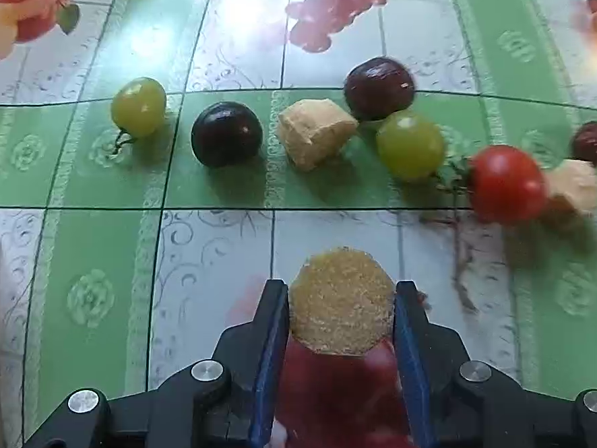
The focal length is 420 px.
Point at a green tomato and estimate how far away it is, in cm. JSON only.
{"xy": [408, 141], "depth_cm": 15.5}
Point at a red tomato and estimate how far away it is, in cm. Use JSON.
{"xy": [505, 183], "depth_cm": 14.7}
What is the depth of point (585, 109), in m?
0.199
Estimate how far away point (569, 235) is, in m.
0.168
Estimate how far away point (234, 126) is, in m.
0.156
